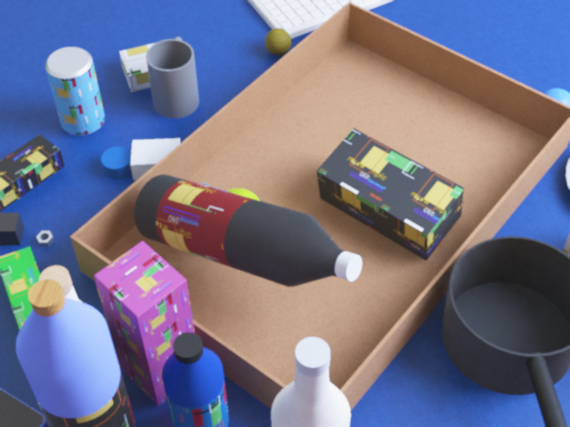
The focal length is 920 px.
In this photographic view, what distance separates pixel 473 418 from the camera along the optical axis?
42.50 inches

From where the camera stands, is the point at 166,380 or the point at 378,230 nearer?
the point at 166,380

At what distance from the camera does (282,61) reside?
1.369 m

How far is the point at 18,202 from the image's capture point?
1.294 m

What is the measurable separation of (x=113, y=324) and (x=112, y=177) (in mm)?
342

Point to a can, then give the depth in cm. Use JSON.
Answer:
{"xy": [75, 90], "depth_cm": 130.1}

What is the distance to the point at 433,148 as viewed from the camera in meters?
1.351

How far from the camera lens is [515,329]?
3.779 feet

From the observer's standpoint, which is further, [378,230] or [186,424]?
[378,230]

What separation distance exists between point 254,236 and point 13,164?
42.9cm

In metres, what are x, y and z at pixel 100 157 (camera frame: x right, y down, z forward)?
(-0.271, -0.083, 1.348)

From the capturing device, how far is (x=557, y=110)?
4.315 ft

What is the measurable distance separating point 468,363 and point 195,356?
0.351 metres

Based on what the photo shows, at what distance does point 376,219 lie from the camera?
1225mm

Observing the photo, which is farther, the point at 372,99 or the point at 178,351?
the point at 372,99

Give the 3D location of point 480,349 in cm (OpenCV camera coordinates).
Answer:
(22.4, 15.5, 105.1)

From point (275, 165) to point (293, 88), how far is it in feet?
0.535

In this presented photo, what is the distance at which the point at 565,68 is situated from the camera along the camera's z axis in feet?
4.798
